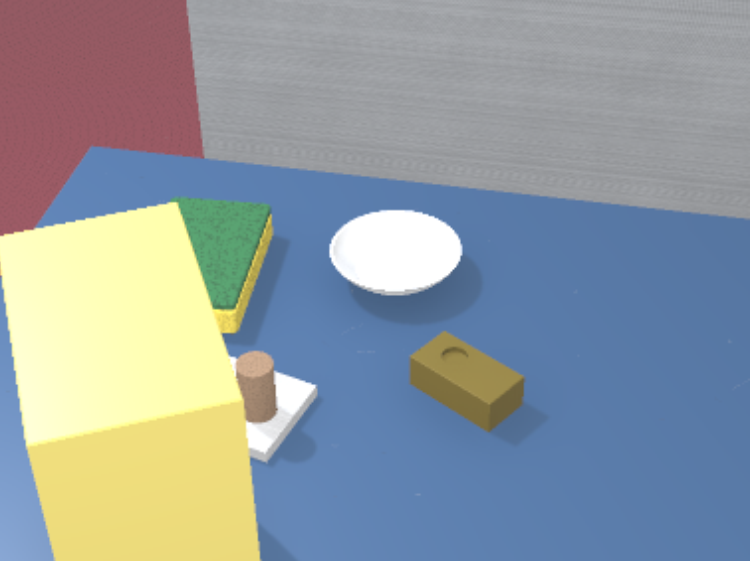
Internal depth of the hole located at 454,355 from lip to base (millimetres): 4 millimetres
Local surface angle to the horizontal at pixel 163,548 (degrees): 90 degrees
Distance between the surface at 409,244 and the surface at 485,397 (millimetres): 173 millimetres
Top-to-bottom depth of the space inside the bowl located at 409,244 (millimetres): 16 millimetres
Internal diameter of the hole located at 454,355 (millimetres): 16 millimetres
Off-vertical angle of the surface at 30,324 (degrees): 90 degrees
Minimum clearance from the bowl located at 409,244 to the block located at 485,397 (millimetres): 45 millimetres
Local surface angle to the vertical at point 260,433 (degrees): 89 degrees
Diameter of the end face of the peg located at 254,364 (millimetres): 22 millimetres
